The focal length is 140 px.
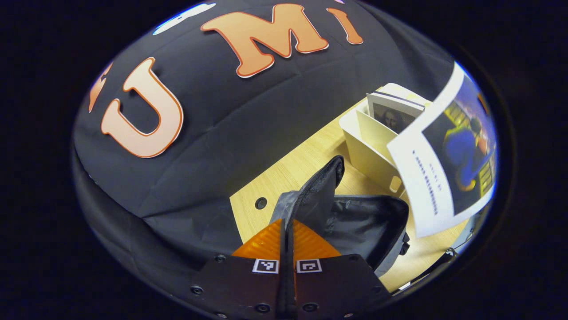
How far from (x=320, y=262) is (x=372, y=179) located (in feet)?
1.367

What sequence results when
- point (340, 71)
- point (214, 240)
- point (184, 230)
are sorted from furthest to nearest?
point (214, 240)
point (184, 230)
point (340, 71)

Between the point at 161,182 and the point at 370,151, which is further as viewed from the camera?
the point at 161,182

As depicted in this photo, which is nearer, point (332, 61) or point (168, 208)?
point (332, 61)

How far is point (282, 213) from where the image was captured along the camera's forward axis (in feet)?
1.408

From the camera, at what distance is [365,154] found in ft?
1.056

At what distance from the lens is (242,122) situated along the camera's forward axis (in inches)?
16.80

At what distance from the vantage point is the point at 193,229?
0.556 metres

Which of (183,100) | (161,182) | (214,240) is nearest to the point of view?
(183,100)

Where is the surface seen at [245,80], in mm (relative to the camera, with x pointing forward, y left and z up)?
(334, 107, 268)

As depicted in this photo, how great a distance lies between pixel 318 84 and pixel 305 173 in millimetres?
397

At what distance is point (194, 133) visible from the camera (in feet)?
1.171

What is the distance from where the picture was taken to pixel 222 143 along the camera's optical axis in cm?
43.9

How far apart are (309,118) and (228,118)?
33.3 cm

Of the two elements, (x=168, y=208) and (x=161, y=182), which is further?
(x=168, y=208)

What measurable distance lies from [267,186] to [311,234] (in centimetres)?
49.1

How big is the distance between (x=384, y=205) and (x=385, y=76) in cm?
73.2

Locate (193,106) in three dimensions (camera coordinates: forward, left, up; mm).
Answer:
(302, 243, 176)

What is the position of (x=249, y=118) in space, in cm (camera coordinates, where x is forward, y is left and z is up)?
(43.2, 10.8, 16.2)

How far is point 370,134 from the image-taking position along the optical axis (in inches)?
14.58

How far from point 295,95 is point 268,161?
32.5cm

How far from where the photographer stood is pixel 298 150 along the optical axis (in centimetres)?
63.6

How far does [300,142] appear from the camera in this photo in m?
0.634
